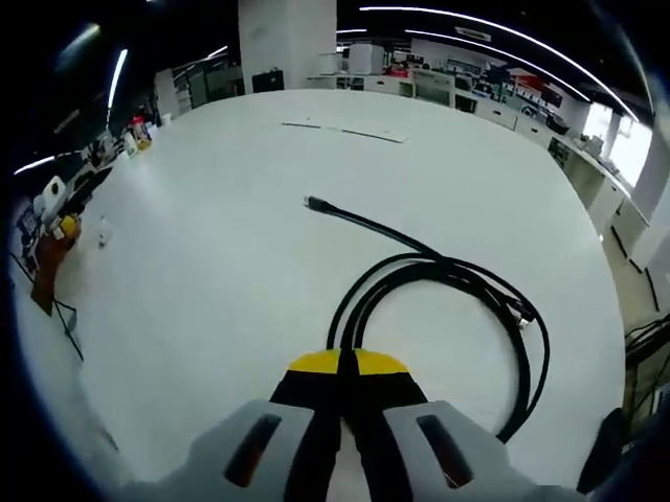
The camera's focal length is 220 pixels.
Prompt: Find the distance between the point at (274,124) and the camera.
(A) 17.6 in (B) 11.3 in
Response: (A) 17.6 in

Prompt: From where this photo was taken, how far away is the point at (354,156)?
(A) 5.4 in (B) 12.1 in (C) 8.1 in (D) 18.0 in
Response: (B) 12.1 in

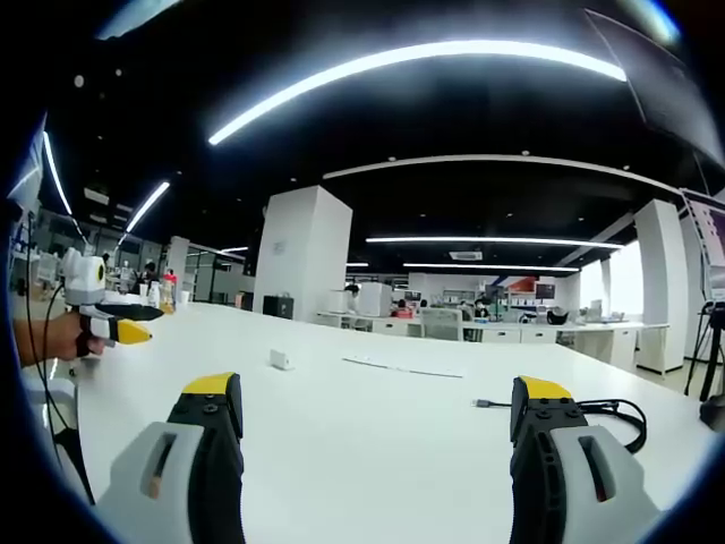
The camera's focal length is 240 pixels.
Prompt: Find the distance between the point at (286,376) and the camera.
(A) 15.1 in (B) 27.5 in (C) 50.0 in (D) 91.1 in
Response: (A) 15.1 in

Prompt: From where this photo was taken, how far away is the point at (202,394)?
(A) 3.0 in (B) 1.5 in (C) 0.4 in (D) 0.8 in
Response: (A) 3.0 in

